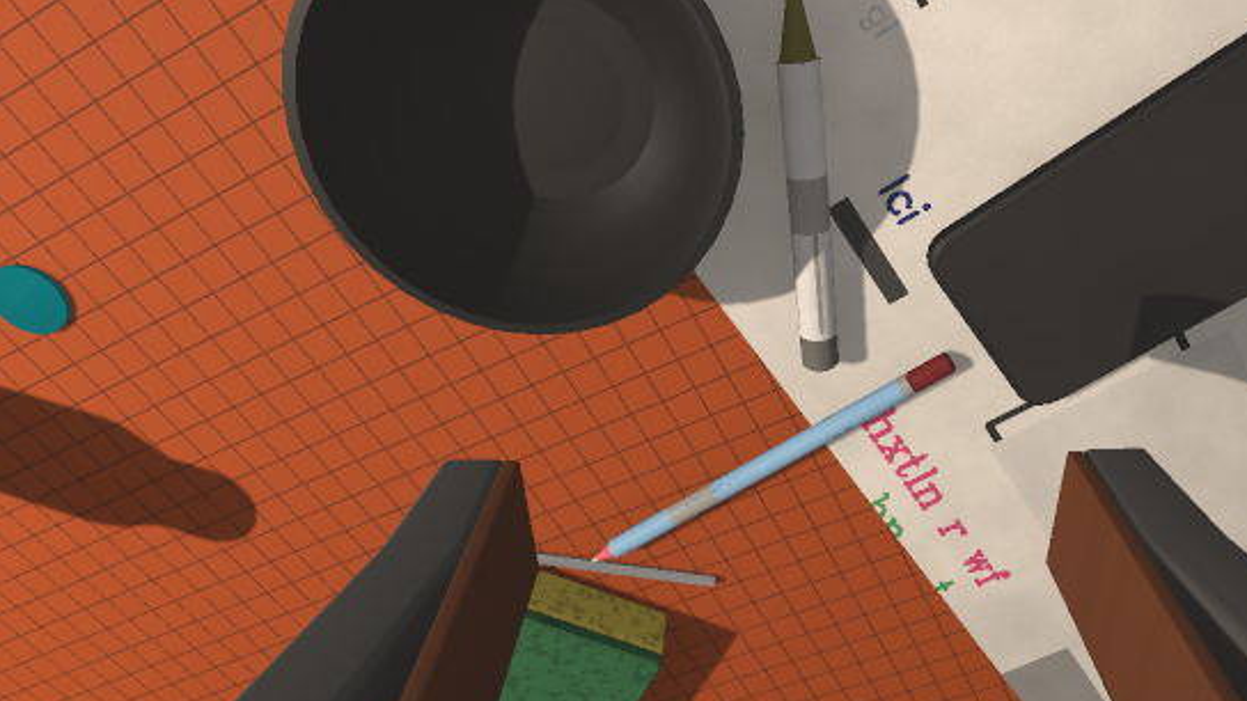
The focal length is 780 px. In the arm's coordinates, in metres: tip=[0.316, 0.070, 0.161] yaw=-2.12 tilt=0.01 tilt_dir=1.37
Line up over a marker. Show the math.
Marker: at (808, 184)
Where the gripper would land: (768, 205)
Offset right in the image ≈ 0.011 m
Offset up in the image ≈ 0.010 m
Image right, in the arm's axes = (cos(yaw), sin(yaw)) = (cos(-2.12), sin(-2.12)) = (-0.522, -0.853)
Image up, in the arm's axes = (-sin(yaw), cos(yaw)) = (0.853, -0.522)
Move = offset right × image right + offset up × image up = 0.011 × (-0.522, -0.853) + 0.010 × (0.853, -0.522) = (0.003, -0.015) m
New position = tip + move = (0.316, 0.070) + (0.003, -0.015) = (0.319, 0.055) m
Distance to move = √(0.003² + (-0.015)²) = 0.015 m
Lined up to begin with (within 0.02 m)? 0.015 < 0.02, so yes
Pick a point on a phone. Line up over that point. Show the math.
Phone: at (1222, 177)
Where the gripper would land: (768, 205)
Offset right in the image ≈ 0.125 m
Offset up in the image ≈ 0.008 m
Image right, in the arm's axes = (cos(yaw), sin(yaw)) = (cos(-2.12), sin(-2.12)) = (-0.522, -0.853)
Image up, in the arm's axes = (-sin(yaw), cos(yaw)) = (0.853, -0.522)
Move = offset right × image right + offset up × image up = 0.125 × (-0.522, -0.853) + 0.008 × (0.853, -0.522) = (-0.058, -0.111) m
New position = tip + move = (0.316, 0.070) + (-0.058, -0.111) = (0.258, -0.041) m
Distance to move = √((-0.058)² + (-0.111)²) = 0.125 m
Lined up to begin with (within 0.02 m)? 0.125 ≥ 0.02, so no
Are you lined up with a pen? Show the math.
Pen: at (780, 454)
Where the gripper would land: (768, 205)
Offset right in the image ≈ 0.003 m
Offset up in the image ≈ -0.086 m
Image right, in the arm's axes = (cos(yaw), sin(yaw)) = (cos(-2.12), sin(-2.12)) = (-0.522, -0.853)
Image up, in the arm's axes = (-sin(yaw), cos(yaw)) = (0.853, -0.522)
Move = offset right × image right + offset up × image up = 0.003 × (-0.522, -0.853) + (-0.086) × (0.853, -0.522) = (-0.075, 0.042) m
New position = tip + move = (0.316, 0.070) + (-0.075, 0.042) = (0.241, 0.112) m
Distance to move = √((-0.075)² + 0.042²) = 0.086 m
Lined up (within 0.02 m)? 0.086 ≥ 0.02, so no
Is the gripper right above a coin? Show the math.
Coin: at (30, 298)
Where the gripper would land: (768, 205)
Offset right in the image ≈ -0.234 m
Offset up in the image ≈ -0.025 m
Image right, in the arm's axes = (cos(yaw), sin(yaw)) = (cos(-2.12), sin(-2.12)) = (-0.522, -0.853)
Image up, in the arm's axes = (-sin(yaw), cos(yaw)) = (0.853, -0.522)
Move = offset right × image right + offset up × image up = -0.234 × (-0.522, -0.853) + (-0.025) × (0.853, -0.522) = (0.101, 0.213) m
New position = tip + move = (0.316, 0.070) + (0.101, 0.213) = (0.417, 0.283) m
Distance to move = √(0.101² + 0.213²) = 0.236 m
Lined up (within 0.02 m)? 0.236 ≥ 0.02, so no
